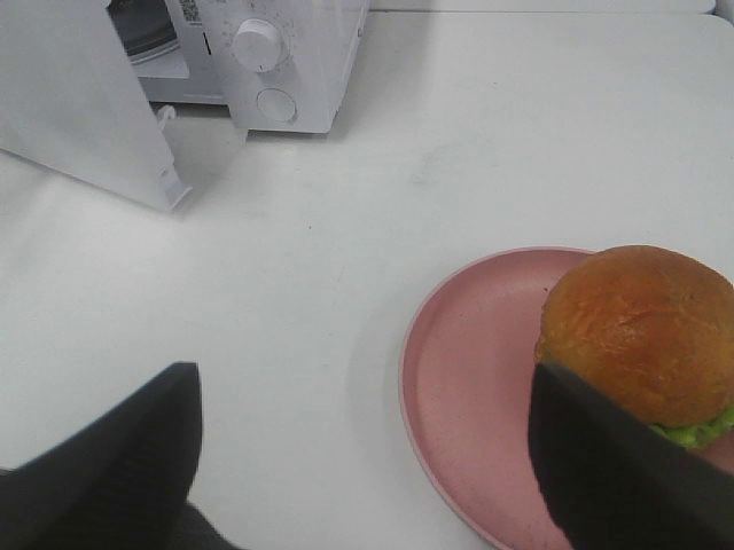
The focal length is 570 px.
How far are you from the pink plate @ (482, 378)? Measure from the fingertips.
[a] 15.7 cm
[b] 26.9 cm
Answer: [b] 26.9 cm
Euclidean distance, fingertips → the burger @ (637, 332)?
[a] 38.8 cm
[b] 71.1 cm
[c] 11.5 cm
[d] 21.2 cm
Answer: [d] 21.2 cm
